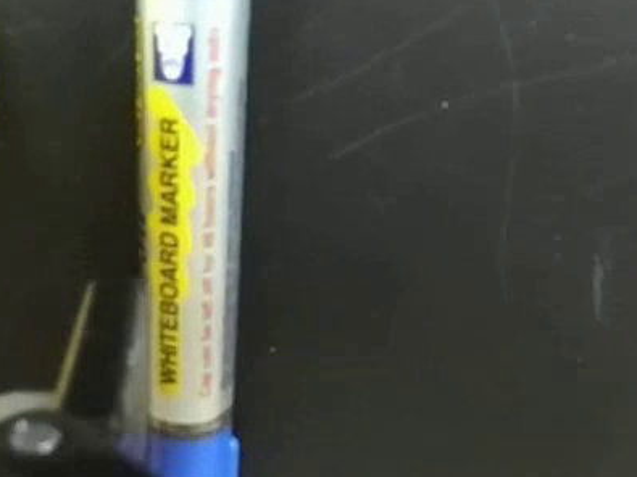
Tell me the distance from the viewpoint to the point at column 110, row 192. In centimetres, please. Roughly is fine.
approx. 22 centimetres
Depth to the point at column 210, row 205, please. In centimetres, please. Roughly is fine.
approx. 20 centimetres
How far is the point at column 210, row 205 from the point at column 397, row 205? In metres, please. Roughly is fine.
approx. 0.04 metres
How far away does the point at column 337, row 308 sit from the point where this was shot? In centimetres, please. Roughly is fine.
approx. 23 centimetres
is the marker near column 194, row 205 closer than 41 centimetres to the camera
yes
